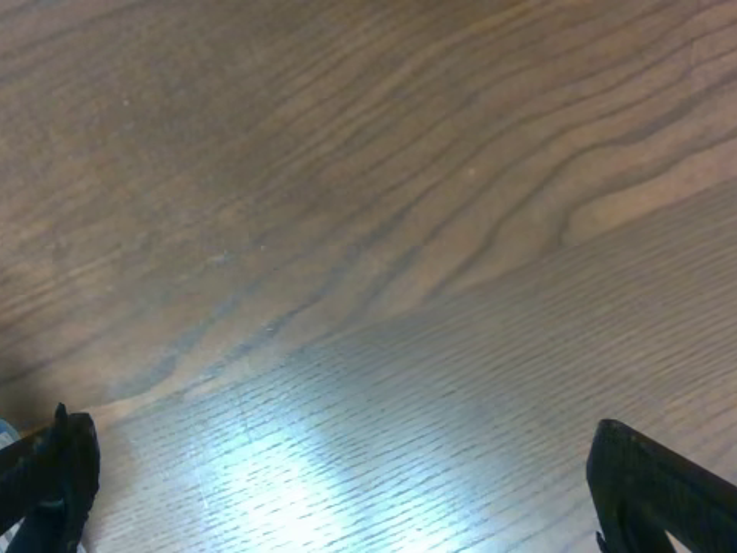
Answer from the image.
If you measured straight from the surface at <238, 370> to the surface at <654, 154> with a ruler, what would you get in centimeters? Digits only.
25
From where this photo was taken, how far away is the surface at <562, 189> in centimeters? Digits only.
26
Does the gap between the lens and the surface at <28, 294> exceed 60 centimetres? Reply YES or NO.
NO
How far away from the viewer does the surface at <389, 343> sit in centimeters? Digits only.
27
